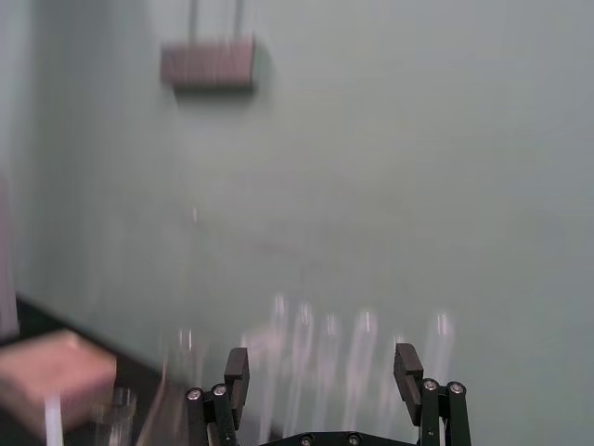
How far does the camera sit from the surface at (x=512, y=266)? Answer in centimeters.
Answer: 56cm.
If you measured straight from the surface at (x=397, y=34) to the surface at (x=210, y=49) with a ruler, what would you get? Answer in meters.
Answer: 0.40m.
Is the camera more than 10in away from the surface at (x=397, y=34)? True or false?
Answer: True.
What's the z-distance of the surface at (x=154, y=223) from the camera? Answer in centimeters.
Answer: 95cm.
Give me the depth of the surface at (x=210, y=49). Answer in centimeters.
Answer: 78cm.
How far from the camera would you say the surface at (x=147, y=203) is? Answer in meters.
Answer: 0.96m.
